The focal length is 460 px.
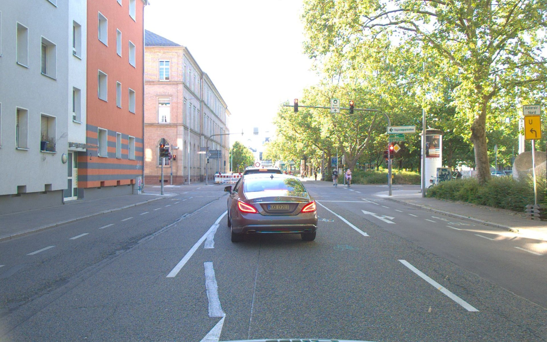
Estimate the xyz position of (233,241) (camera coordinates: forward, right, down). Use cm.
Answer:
(996, -97, 152)

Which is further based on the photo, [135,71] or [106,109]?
[135,71]

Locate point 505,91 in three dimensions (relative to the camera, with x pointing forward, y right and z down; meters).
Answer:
(20.46, 10.10, -3.25)

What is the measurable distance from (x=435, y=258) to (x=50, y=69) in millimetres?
16301

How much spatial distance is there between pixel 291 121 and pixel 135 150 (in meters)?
49.1

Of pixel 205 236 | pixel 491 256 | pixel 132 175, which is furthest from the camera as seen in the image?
pixel 132 175

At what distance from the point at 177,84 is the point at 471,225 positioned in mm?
38726

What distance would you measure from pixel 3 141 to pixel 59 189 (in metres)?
4.27

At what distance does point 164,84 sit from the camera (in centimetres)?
4763

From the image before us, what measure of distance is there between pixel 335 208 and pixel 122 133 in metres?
13.9

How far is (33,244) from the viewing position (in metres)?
10.1

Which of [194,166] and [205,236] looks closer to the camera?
[205,236]

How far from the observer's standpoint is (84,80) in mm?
21059

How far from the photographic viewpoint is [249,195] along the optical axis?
9462 millimetres

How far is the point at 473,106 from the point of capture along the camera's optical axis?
2124 cm

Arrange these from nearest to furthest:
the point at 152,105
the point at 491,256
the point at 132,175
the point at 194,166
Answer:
1. the point at 491,256
2. the point at 132,175
3. the point at 152,105
4. the point at 194,166

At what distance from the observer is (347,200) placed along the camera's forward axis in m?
24.5

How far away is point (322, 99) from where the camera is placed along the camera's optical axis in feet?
176

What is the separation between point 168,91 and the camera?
1878 inches

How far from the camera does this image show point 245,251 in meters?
8.82

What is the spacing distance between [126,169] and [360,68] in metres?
14.5

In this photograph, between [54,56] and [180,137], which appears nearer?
[54,56]

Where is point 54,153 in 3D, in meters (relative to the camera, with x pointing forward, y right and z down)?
(17.94, -8.72, -0.54)
